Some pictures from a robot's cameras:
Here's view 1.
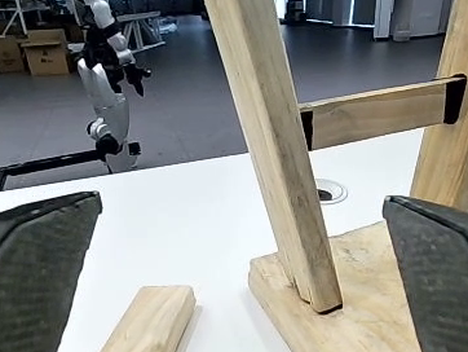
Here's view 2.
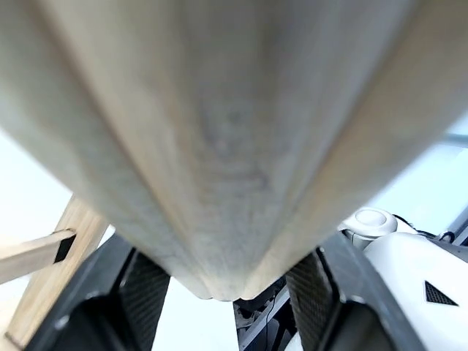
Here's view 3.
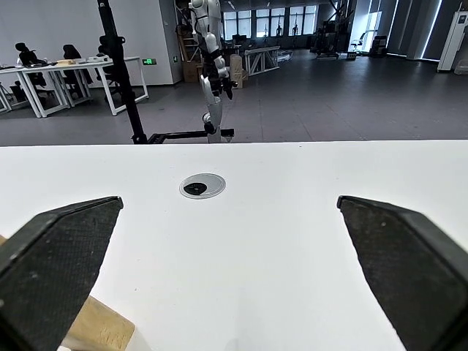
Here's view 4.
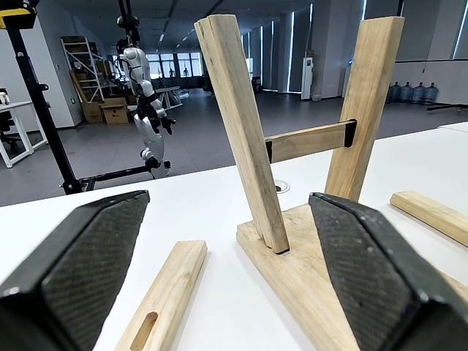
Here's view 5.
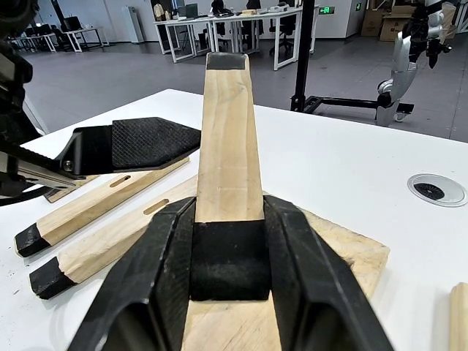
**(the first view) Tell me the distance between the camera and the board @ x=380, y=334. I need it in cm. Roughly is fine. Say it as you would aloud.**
twenty-one centimetres

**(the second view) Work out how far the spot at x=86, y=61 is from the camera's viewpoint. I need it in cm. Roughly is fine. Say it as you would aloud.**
three centimetres

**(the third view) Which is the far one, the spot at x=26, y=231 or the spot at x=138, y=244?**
the spot at x=138, y=244

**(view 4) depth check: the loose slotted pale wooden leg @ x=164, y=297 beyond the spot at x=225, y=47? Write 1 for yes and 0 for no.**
1

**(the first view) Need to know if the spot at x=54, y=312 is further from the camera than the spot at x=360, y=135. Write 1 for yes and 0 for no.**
0

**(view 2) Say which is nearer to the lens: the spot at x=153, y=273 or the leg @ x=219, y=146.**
the leg @ x=219, y=146

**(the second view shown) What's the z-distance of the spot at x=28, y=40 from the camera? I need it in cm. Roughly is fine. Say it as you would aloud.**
three centimetres

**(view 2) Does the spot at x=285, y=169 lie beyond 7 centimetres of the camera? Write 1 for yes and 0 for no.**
0

